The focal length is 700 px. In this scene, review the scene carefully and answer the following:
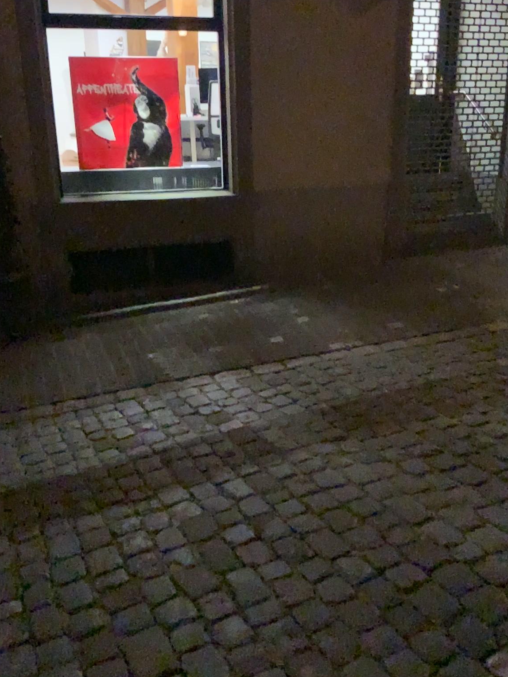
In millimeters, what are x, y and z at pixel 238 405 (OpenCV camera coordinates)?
(-87, 379, 3973)

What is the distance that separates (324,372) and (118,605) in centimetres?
235

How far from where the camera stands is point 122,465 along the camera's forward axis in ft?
11.0

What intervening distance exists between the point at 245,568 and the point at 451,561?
698 mm

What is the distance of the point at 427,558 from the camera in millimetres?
2378

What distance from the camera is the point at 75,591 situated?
2392 millimetres

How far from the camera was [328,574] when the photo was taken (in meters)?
2.35

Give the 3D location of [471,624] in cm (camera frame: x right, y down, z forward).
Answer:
(63, 83, 203)

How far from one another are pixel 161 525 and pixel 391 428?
1292mm

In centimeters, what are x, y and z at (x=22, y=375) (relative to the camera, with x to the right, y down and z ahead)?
(-154, 25, 473)

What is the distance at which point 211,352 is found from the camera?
193 inches

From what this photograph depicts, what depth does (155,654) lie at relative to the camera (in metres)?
2.04

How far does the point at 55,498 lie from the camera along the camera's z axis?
3091mm

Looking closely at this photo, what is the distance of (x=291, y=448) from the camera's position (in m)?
3.36

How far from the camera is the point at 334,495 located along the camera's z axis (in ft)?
9.44
